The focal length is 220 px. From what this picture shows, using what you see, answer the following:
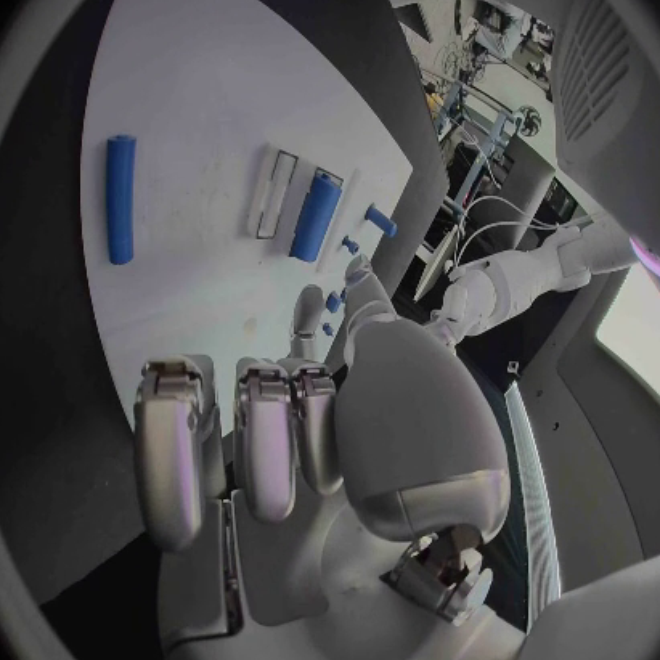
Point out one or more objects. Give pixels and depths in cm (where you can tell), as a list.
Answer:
- block [317,217]: 16.7 cm
- cylinder [121,196]

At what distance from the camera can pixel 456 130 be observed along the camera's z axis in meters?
1.118

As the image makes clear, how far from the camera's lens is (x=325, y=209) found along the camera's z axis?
16.5cm

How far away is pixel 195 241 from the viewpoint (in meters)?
0.125

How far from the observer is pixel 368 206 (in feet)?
0.872

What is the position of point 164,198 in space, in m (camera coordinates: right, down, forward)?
(-0.094, -0.060, 0.094)

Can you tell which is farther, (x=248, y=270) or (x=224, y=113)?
(x=248, y=270)

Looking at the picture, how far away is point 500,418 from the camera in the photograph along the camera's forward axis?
2003 mm

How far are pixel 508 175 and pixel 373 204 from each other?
143.2 centimetres

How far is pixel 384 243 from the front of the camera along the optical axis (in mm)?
411

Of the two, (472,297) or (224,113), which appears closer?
(224,113)

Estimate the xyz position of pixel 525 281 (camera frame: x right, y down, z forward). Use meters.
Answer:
(0.379, -0.078, 0.310)

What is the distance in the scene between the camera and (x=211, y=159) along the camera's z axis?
0.103 meters

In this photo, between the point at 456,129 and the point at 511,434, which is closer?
the point at 456,129

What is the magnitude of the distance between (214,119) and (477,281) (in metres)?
0.395

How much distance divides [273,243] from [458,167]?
2190mm

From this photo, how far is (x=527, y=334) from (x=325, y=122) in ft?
10.323

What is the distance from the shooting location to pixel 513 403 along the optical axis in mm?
2100
